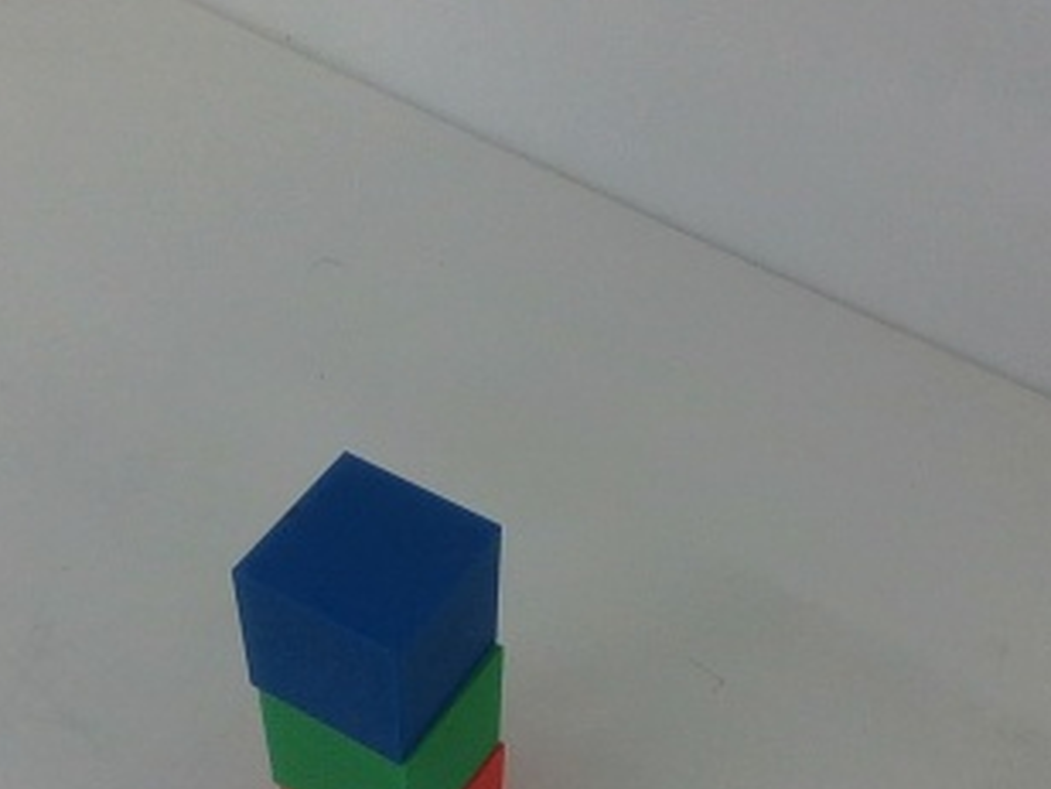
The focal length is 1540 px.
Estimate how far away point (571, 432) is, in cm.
63.0
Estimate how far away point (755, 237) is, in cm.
69.5
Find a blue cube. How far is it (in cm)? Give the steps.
Pixel: (370, 578)
Endpoints: (307, 711), (426, 491)
Size in pixels = sqrt((426 - 307)**2 + (711 - 491)**2) = 250 px
Actual size ~ 6.8 cm
Depth = focal length * actual size / size in pixels = 1540 * 6.8 / 250 = 41.9 cm
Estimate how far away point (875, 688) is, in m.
0.552
